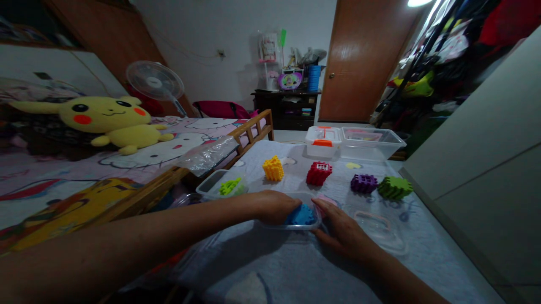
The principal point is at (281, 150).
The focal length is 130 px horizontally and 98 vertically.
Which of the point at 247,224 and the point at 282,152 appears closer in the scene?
the point at 247,224

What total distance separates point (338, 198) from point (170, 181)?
48.7 centimetres

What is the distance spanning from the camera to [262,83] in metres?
1.873

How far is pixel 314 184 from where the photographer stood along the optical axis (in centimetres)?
42.2

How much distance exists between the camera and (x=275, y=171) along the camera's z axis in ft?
1.345

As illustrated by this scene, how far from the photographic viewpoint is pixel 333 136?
547 millimetres

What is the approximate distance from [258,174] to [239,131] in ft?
1.170

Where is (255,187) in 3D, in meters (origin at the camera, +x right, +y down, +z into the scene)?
(-0.085, 0.162, 0.430)

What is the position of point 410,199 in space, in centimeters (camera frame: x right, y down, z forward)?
(36.7, 18.9, 37.5)

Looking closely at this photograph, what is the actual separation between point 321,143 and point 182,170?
480mm

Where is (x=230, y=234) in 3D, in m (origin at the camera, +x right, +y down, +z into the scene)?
(-0.119, 0.260, 0.303)

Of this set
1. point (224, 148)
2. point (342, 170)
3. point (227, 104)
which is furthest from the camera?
point (227, 104)

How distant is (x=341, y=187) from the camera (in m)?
0.416

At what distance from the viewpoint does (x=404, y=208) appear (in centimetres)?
35.0

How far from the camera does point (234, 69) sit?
6.224 ft

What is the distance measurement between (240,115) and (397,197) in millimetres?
1381

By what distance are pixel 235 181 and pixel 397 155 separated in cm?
176.0

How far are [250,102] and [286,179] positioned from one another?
2137 millimetres

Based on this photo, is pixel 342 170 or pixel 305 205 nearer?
pixel 305 205

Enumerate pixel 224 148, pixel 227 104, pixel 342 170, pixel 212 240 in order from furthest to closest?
pixel 227 104 > pixel 224 148 > pixel 342 170 > pixel 212 240

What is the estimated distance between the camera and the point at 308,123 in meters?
1.914

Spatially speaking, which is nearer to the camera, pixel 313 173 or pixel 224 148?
pixel 313 173

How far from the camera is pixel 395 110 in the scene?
6.289 ft
